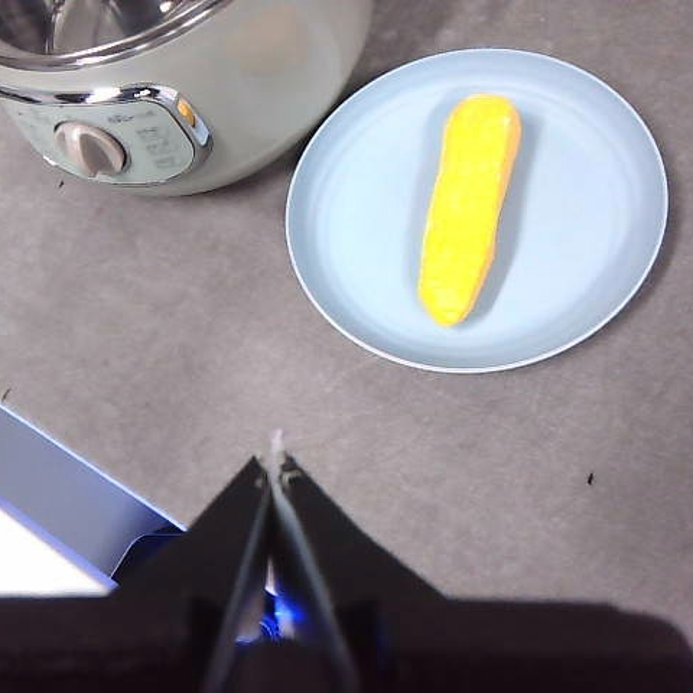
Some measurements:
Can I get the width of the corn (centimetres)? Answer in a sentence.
A grasp on the corn requires a jaw opening of about 3.7 cm.
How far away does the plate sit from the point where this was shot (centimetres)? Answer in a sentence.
Measured from the camera, the plate is 35.9 cm away.
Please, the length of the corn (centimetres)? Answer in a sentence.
End to end, the corn spans about 13.1 cm.
